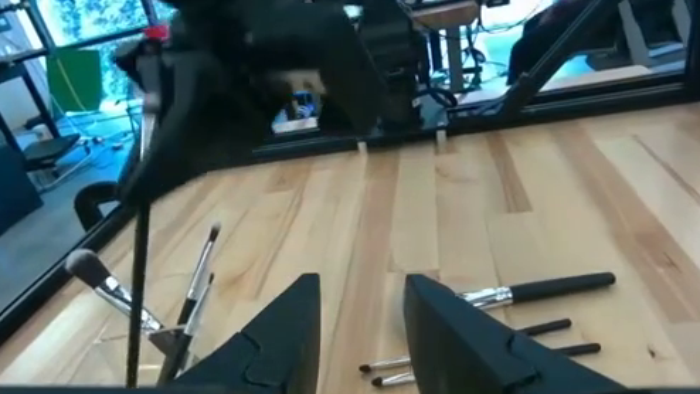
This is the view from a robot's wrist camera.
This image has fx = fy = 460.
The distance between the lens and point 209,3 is 23.2 cm.
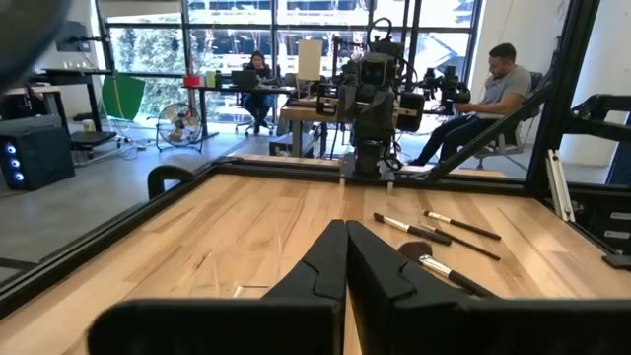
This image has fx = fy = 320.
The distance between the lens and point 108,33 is 433.0 cm.
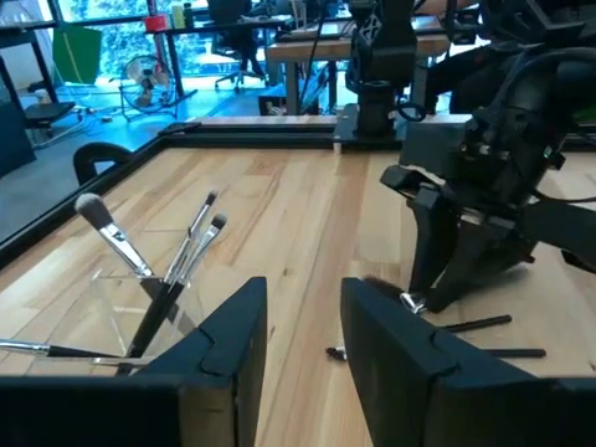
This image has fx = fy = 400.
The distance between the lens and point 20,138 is 325.7 cm.
